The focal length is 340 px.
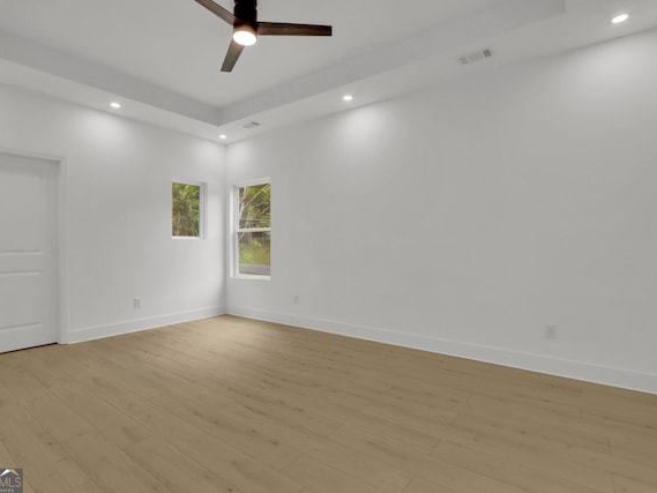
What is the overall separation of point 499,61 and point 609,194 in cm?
158

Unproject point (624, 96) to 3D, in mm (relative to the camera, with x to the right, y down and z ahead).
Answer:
(2445, -1245, 2885)

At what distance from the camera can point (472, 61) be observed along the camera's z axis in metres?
3.31

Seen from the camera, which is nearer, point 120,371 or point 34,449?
point 34,449

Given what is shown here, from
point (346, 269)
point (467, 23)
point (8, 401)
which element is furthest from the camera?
point (346, 269)

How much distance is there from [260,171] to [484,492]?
475 cm

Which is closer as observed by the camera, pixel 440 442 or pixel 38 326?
pixel 440 442

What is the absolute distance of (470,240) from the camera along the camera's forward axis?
357cm

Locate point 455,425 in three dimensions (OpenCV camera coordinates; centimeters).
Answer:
(82, 116, 222)

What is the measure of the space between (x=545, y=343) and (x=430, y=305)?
1.09 metres

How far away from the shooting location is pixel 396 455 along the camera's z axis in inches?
74.1

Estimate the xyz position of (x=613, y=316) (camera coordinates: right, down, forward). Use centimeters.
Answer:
(238, 59, 291)

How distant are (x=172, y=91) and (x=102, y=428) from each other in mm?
3975

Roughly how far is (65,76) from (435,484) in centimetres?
471

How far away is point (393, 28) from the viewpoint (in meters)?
3.20

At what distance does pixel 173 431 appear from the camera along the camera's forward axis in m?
2.08

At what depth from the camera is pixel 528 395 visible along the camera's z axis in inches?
106

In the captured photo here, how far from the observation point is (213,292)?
18.3 feet

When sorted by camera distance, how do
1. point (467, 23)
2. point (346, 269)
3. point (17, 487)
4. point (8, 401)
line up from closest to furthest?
point (17, 487) < point (8, 401) < point (467, 23) < point (346, 269)

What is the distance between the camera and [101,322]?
4.20 metres

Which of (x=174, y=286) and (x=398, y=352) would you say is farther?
(x=174, y=286)

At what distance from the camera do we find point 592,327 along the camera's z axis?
2.98 metres

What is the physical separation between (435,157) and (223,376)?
311 centimetres
